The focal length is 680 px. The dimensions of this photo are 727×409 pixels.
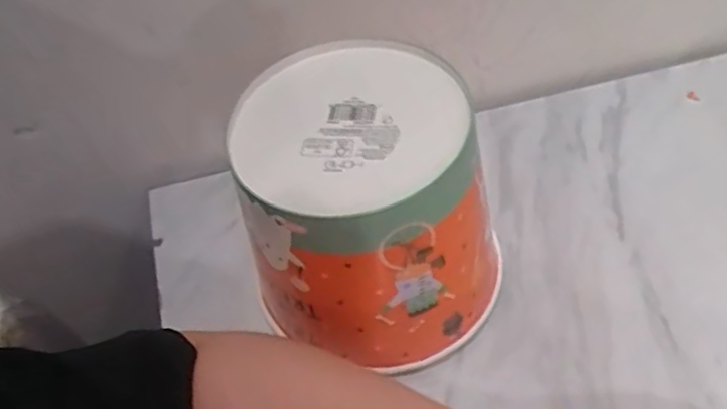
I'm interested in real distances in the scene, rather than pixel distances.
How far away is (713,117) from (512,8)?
0.19 m

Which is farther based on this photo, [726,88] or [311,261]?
[726,88]

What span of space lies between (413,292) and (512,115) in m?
0.24

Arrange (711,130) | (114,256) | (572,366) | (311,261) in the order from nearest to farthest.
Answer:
1. (311,261)
2. (572,366)
3. (711,130)
4. (114,256)

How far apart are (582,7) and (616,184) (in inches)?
5.42

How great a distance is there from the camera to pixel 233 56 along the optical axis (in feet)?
1.61

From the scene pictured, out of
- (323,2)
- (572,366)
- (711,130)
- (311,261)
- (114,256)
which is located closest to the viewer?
(311,261)

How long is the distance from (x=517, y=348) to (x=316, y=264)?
15.4 cm

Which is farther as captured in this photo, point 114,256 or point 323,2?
point 114,256

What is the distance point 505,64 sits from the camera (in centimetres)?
54.4

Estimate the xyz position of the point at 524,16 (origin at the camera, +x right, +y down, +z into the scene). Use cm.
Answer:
(12.0, -14.1, 50.9)

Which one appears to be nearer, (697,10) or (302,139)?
(302,139)

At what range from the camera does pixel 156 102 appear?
19.67 inches

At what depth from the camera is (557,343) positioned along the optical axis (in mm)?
428

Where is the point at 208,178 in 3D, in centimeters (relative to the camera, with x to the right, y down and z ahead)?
(-12.3, -2.0, 53.8)

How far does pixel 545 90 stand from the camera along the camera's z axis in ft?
1.88

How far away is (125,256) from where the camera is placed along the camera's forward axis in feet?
1.96

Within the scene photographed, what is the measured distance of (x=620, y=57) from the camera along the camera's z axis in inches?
22.15

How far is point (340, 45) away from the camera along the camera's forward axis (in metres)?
0.40

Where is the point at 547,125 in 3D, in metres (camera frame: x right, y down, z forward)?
(0.147, -0.063, 0.542)

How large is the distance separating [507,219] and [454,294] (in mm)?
116

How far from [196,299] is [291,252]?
14.8cm

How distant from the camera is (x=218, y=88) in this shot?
508 mm
